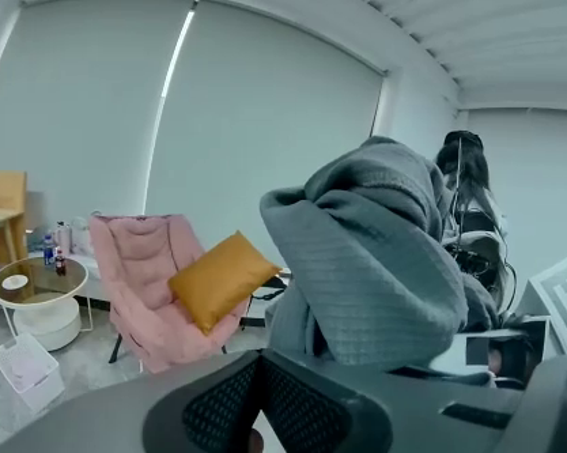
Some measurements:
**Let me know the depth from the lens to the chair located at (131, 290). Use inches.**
Approximately 27.4 inches.

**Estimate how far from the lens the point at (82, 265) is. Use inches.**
The point at (82, 265) sits about 37.8 inches away.

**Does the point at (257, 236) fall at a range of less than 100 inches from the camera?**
yes

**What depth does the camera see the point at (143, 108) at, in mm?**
The point at (143, 108) sits about 1170 millimetres away.

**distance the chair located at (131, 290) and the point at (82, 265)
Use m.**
Around 0.729 metres, point to point.

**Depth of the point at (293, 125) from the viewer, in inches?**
63.4 inches from the camera.

